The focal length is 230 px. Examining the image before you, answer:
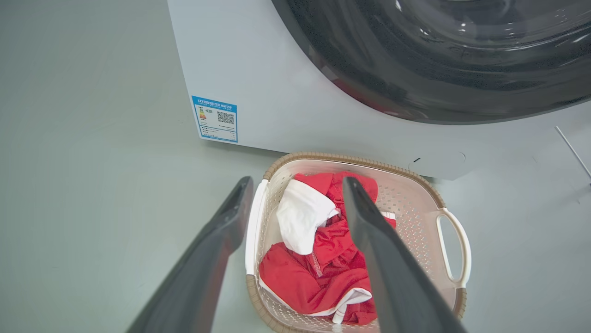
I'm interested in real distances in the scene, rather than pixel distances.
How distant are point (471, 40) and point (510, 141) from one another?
27.6cm

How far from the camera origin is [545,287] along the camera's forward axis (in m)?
0.558

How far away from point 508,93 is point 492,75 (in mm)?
40

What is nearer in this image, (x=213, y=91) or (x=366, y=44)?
(x=366, y=44)

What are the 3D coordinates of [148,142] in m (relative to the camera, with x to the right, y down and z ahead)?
(-0.315, -0.076, 0.477)

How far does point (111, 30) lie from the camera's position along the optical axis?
23.49 inches

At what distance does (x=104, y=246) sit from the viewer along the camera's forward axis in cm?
37.2

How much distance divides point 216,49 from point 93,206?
14.00 inches

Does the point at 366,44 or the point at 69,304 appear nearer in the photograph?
the point at 366,44

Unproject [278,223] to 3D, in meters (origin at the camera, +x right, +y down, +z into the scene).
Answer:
(-0.028, 0.073, 0.364)

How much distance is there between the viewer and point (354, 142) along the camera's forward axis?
445mm

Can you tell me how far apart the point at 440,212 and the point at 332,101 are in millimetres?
250

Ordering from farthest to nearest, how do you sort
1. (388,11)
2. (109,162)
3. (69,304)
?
(109,162) > (69,304) > (388,11)

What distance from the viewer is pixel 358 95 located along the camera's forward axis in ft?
0.979

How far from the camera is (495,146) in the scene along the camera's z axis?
43.5 centimetres

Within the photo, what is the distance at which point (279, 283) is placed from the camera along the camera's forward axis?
329mm

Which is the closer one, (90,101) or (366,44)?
(366,44)

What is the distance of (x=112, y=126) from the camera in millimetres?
473

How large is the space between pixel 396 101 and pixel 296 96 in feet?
0.478

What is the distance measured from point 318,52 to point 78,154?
0.497 meters

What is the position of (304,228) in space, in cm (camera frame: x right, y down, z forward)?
(1.2, 7.1, 32.2)

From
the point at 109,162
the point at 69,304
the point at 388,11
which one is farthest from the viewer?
the point at 109,162

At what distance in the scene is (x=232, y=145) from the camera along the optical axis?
0.522 meters
